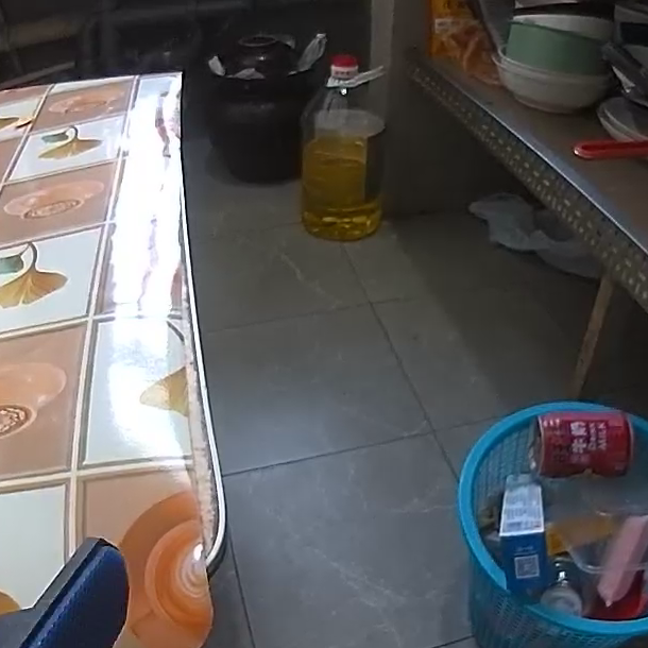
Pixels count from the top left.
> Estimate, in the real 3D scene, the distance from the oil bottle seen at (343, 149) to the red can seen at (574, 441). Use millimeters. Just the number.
771
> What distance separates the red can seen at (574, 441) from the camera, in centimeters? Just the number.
56.9
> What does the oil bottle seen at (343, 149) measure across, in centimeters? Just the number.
14.9
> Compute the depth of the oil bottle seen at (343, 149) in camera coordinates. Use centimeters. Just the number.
113.0
